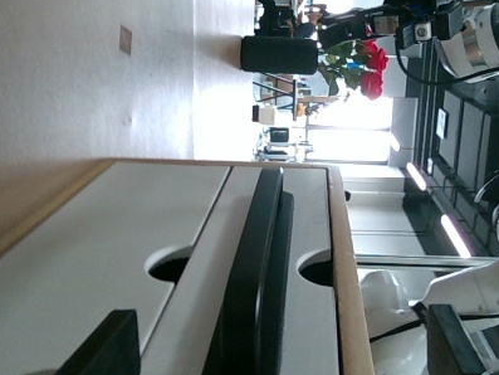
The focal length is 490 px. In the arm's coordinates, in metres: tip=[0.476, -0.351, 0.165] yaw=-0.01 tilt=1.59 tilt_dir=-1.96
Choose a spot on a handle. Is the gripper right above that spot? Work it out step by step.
Handle: at (249, 302)
Going straight down, the gripper lands: left of the picture
Error right in the picture ~ -0.012 m (measured parallel to the ground, though from here the point appears right of the landing spot)
Error up in the picture ~ -0.017 m
Picture right, in the arm's axes = (cos(yaw), sin(yaw)) = (cos(-0.01), sin(-0.01)) = (1.000, -0.010)
Picture up, in the arm's axes = (-sin(yaw), cos(yaw)) = (0.010, 1.000)
Move = error right * picture right + error up * picture up = -0.012 * (1.000, -0.010) + (-0.017) * (0.010, 1.000) = (-0.012, -0.017) m
New position = tip + move = (0.476, -0.351) + (-0.012, -0.017) = (0.464, -0.368) m
Length of the move = sqrt((-0.012)**2 + (-0.017)**2) = 0.021 m
Lined up (within 0.02 m)? 0.021 >= 0.02, so no
